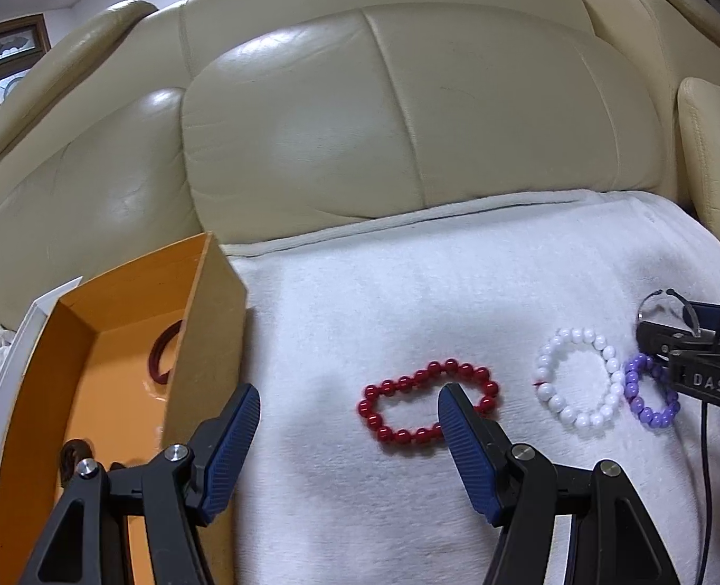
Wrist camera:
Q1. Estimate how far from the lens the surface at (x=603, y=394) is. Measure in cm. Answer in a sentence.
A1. From the viewpoint of this photo, the surface at (x=603, y=394) is 14.1 cm away.

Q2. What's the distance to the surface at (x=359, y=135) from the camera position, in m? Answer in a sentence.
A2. The surface at (x=359, y=135) has a depth from the camera of 0.273 m.

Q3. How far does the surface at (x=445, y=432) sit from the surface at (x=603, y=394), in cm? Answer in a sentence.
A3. As the crow flies, the surface at (x=603, y=394) to the surface at (x=445, y=432) is 11.7 cm.

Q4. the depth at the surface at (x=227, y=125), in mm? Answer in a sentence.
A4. The camera sees the surface at (x=227, y=125) at a depth of 294 mm.

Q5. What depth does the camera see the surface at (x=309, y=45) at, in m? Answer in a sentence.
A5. From the lens, the surface at (x=309, y=45) is about 0.269 m away.

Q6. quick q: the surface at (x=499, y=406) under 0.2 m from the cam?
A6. Yes

